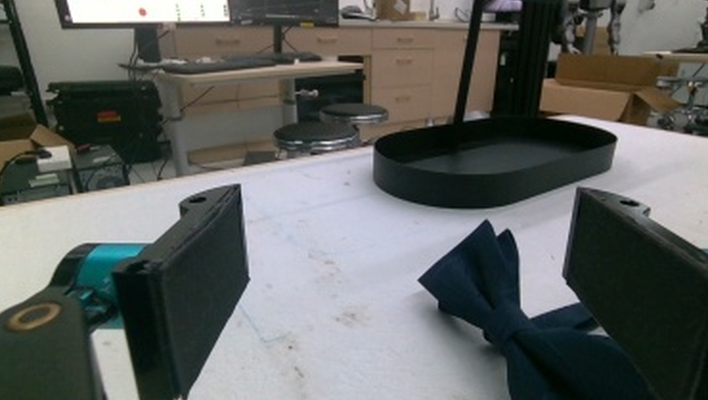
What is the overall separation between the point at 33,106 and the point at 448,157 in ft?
8.898

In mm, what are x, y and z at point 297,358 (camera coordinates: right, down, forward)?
(-25, 70, 185)

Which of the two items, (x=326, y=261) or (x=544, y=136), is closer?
(x=326, y=261)

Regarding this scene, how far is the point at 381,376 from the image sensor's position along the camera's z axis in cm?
17.5

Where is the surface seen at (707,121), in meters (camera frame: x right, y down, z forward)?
(2.292, -0.509, 2.595)

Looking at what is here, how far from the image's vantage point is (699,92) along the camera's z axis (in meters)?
2.752

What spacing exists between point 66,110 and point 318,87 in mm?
1418

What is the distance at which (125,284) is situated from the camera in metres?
0.065

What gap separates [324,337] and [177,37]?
8.010ft

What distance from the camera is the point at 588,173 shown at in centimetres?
40.1

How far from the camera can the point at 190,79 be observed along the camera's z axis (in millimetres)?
1305

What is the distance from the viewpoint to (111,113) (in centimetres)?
243.3

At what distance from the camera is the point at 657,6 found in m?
3.284

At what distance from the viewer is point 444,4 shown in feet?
10.322

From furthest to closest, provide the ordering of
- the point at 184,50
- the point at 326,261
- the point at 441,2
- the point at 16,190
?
the point at 441,2, the point at 184,50, the point at 16,190, the point at 326,261

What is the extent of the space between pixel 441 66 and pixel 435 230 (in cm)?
297.9

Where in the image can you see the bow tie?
(523,337)

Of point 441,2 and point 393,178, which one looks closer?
point 393,178
